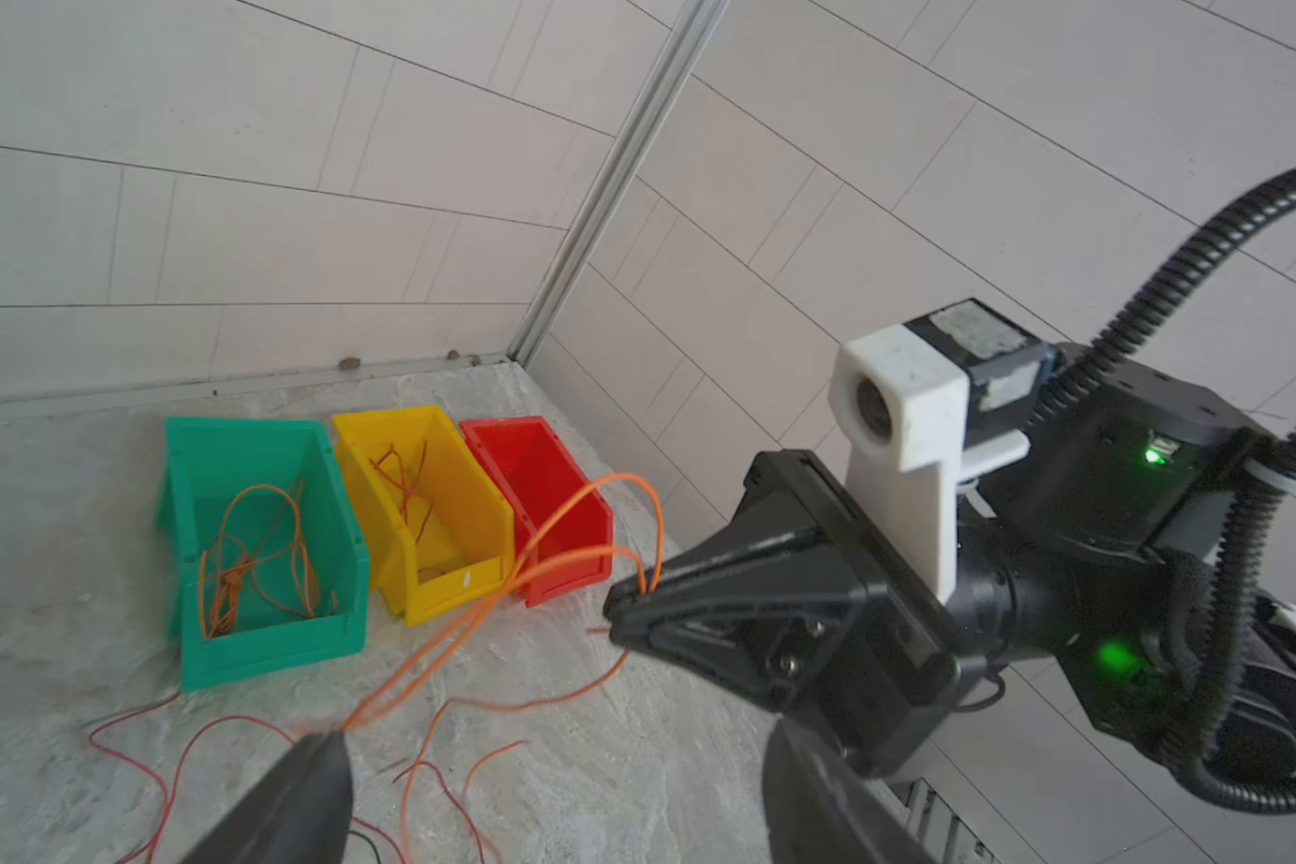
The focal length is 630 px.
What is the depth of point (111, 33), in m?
0.43
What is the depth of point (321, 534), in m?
0.51
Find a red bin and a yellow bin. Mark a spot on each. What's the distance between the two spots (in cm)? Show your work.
Red bin: pixel (520, 451), depth ≈ 69.4 cm
Yellow bin: pixel (432, 510), depth ≈ 63.0 cm
Difference in the image plane ≈ 9.7 cm
Depth difference = 69.4 − 63.0 = 6.4 cm
Straight-line distance = √(difference in the image plane² + depth difference²) = √(9.7² + 6.4²) = 11.6 cm
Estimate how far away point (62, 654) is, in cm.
39.3
